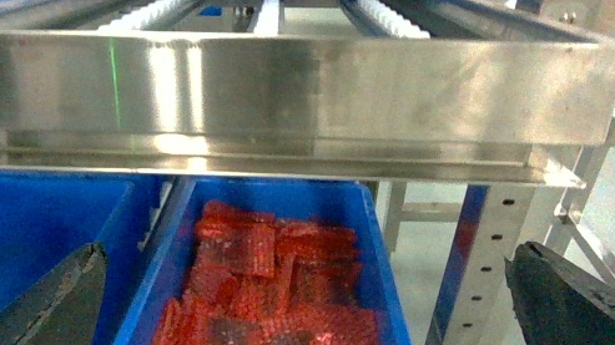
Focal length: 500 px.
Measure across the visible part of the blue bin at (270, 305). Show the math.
True size: about 34.7 cm
Edge pixels: (131, 305), (399, 305)
Size in the image = 399 - 131 = 268 px
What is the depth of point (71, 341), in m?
0.08
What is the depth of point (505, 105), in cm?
31.9
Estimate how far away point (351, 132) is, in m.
0.33
